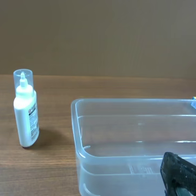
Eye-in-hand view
gripper advance to level with the small white bottle @ (25,116): 17.7 cm.
L/R of the small white bottle @ (25,116) w.r.t. gripper: Left.
